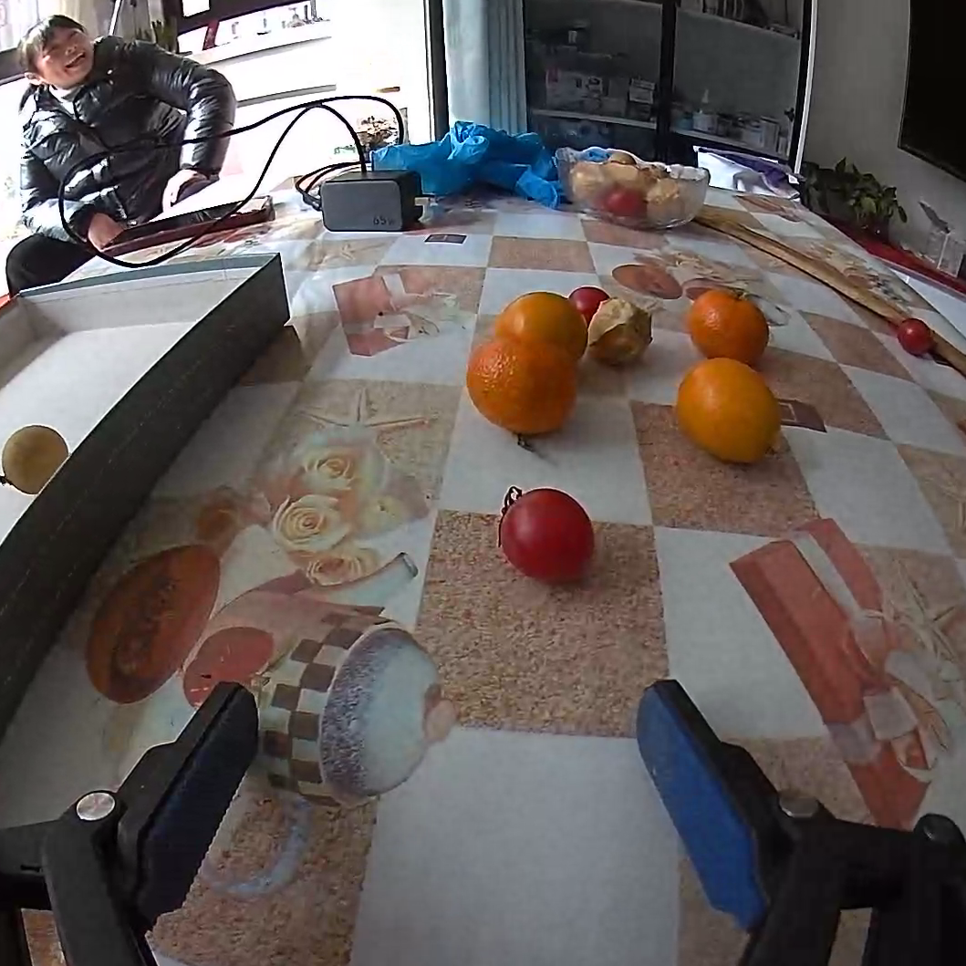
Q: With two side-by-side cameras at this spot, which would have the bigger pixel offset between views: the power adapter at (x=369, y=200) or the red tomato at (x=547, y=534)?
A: the red tomato
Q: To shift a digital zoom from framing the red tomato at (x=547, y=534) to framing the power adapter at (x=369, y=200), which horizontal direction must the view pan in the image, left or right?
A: left
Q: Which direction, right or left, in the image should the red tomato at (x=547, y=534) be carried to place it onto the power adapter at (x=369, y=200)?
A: left
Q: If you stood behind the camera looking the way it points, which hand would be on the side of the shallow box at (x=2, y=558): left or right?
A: left
